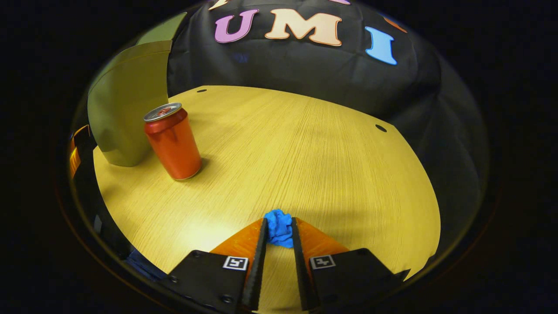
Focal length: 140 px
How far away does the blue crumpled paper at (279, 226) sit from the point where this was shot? 13.1 centimetres
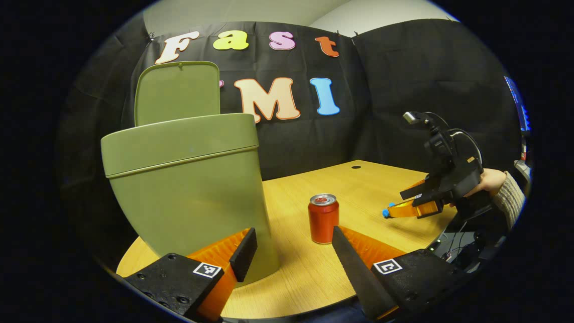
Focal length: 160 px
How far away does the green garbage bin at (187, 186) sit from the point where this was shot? 13.3 centimetres
